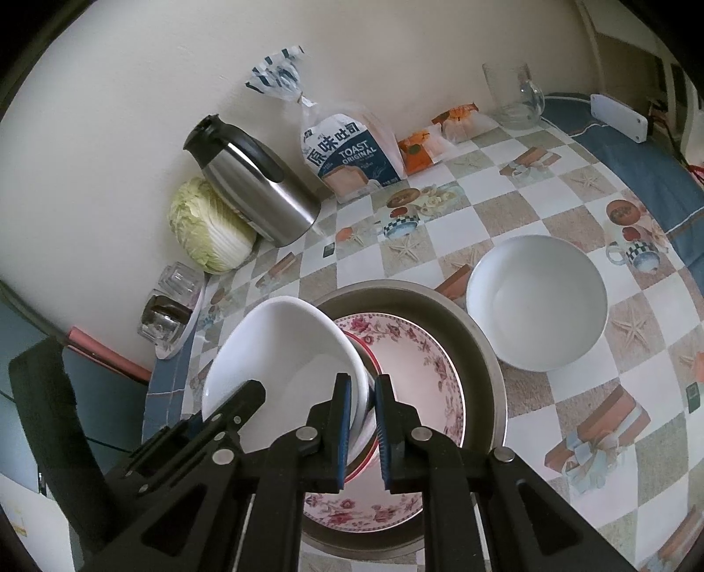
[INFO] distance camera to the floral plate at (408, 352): 21.4 cm
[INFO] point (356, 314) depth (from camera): 23.2 cm
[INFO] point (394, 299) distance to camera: 22.6 cm
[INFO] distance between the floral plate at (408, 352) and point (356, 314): 5.5 cm
